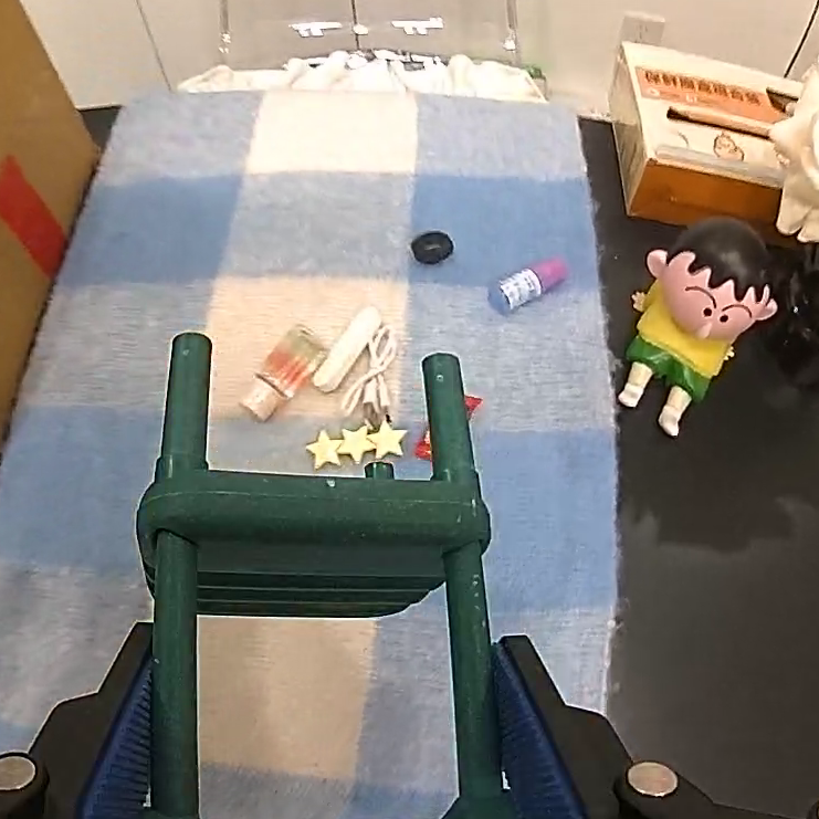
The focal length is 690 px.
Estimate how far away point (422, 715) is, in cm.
34.7
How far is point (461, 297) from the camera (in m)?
0.42
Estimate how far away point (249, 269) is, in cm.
44.9
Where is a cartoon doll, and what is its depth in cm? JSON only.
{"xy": [707, 296], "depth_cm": 31.9}
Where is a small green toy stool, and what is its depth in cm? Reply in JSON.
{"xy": [241, 545], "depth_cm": 12.1}
